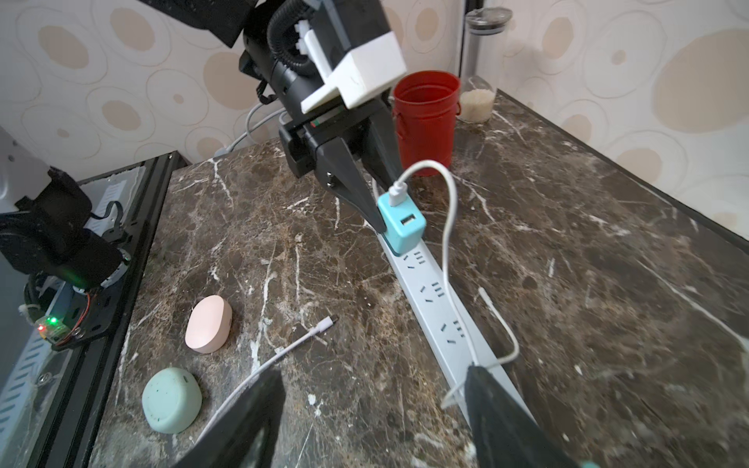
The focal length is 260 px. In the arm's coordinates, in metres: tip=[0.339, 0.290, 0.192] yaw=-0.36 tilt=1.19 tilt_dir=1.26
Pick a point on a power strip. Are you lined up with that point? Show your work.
Power strip: at (442, 308)
Spot straight below the gripper: (398, 440)
Error right in the picture ~ 0.049 m
Error up in the picture ~ 0.097 m
Picture right, in the arm's axes = (cos(yaw), sin(yaw)) = (cos(-0.36), sin(-0.36)) = (0.936, -0.352)
Picture up, in the arm's axes = (-sin(yaw), cos(yaw)) = (0.352, 0.936)
Move = error right * picture right + error up * picture up = 0.049 * (0.936, -0.352) + 0.097 * (0.352, 0.936) = (0.080, 0.074) m
New position = tip + move = (0.339, 0.290) + (0.080, 0.074) = (0.419, 0.364) m
Length of the move = sqrt(0.080**2 + 0.074**2) = 0.109 m
Lined up (within 0.02 m)? 0.109 >= 0.02, so no
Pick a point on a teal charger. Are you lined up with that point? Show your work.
Teal charger: at (403, 231)
Spot straight below the gripper: (398, 440)
Error right in the picture ~ 0.015 m
Error up in the picture ~ 0.110 m
Picture right, in the arm's axes = (cos(yaw), sin(yaw)) = (cos(-0.36), sin(-0.36)) = (0.936, -0.352)
Picture up, in the arm's axes = (-sin(yaw), cos(yaw)) = (0.352, 0.936)
Move = error right * picture right + error up * picture up = 0.015 * (0.936, -0.352) + 0.110 * (0.352, 0.936) = (0.053, 0.098) m
New position = tip + move = (0.339, 0.290) + (0.053, 0.098) = (0.392, 0.388) m
Length of the move = sqrt(0.053**2 + 0.098**2) = 0.111 m
Lined up (within 0.02 m)? 0.111 >= 0.02, so no
